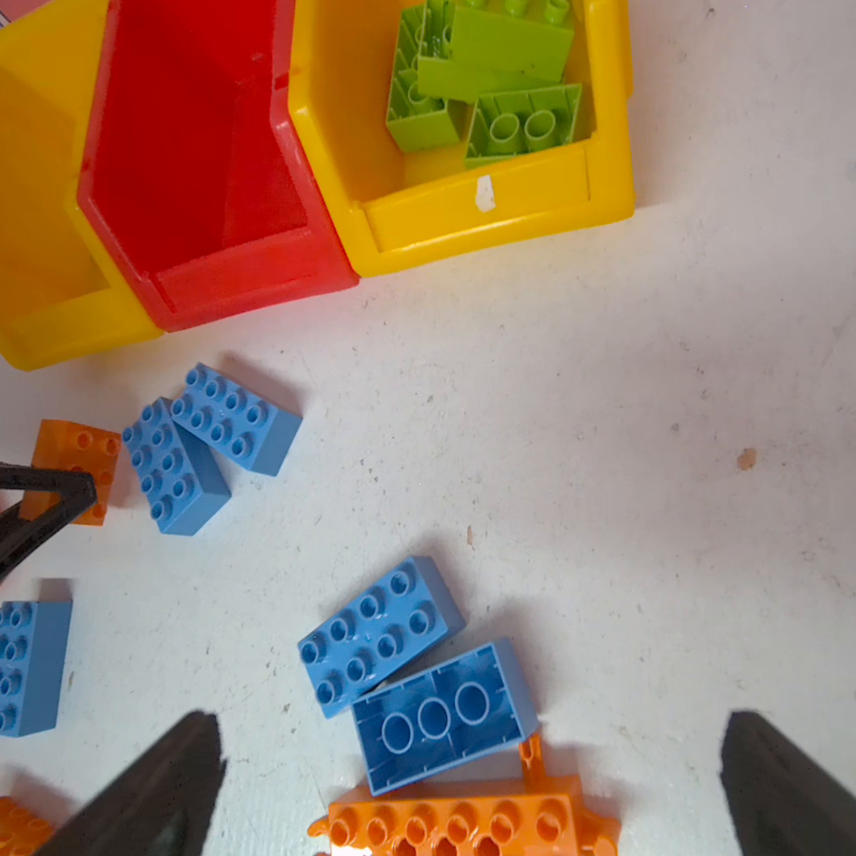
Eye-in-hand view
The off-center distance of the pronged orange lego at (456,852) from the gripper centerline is 0.6 centimetres to the left.
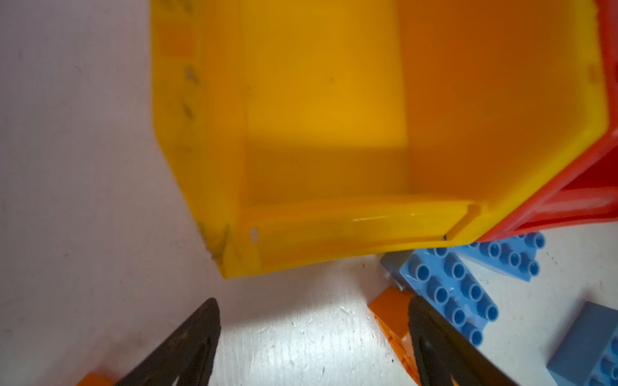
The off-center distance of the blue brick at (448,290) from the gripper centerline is 7.7 centimetres to the right.
